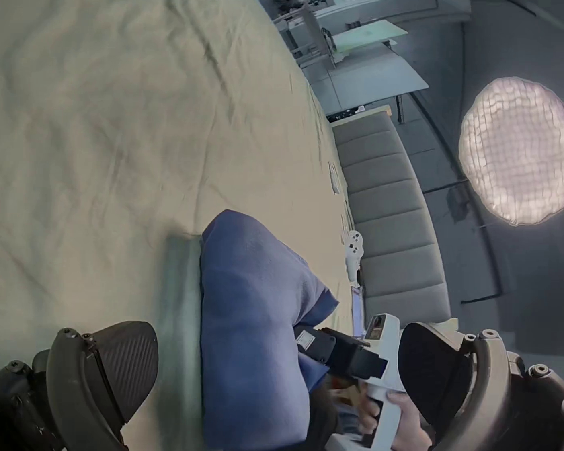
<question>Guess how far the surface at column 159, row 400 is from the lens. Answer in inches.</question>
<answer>Maybe 3.4 inches.</answer>
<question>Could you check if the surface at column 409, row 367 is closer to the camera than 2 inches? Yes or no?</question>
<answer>No.</answer>
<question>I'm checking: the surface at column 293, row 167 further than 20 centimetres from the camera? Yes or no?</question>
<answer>Yes.</answer>
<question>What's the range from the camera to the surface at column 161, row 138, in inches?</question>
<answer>That's 5.4 inches.</answer>
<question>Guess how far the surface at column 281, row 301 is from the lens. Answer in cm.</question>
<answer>That's 14.3 centimetres.</answer>
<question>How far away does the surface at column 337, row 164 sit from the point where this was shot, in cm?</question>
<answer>99.4 centimetres, roughly.</answer>
